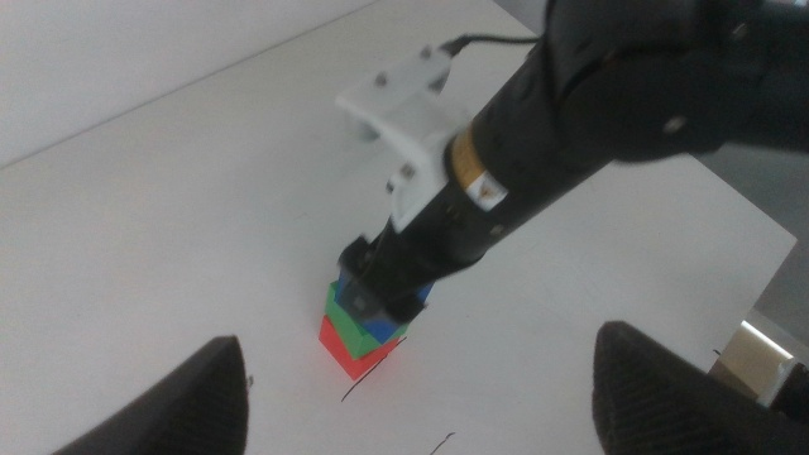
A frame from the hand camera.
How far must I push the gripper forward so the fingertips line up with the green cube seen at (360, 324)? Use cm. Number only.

26.8

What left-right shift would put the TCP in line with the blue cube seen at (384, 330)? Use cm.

left: 1.9

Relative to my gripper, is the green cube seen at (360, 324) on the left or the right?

left

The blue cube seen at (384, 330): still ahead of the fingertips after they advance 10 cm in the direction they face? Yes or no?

Yes

